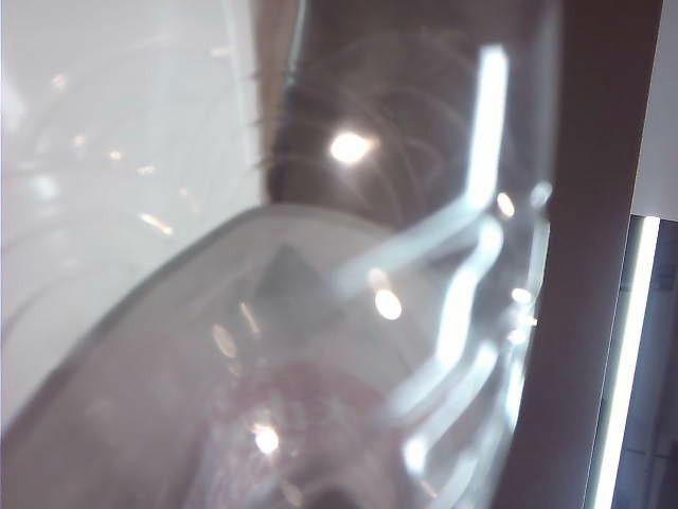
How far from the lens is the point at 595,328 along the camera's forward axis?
0.408 metres

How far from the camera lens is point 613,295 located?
0.409 metres

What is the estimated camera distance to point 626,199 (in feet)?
1.352

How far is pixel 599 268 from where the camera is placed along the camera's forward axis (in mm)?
410

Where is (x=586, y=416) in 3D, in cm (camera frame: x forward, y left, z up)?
(40.8, -20.3, -13.7)

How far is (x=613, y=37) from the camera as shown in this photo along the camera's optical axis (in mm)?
416

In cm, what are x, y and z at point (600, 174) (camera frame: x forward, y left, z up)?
(41.4, -21.8, 6.7)

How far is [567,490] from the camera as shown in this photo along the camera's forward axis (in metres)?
0.407

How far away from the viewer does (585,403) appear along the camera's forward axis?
1.337 feet

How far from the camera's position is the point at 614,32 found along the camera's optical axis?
1.365 feet

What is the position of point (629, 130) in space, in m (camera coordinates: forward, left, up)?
(0.415, -0.244, 0.104)

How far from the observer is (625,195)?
412 mm
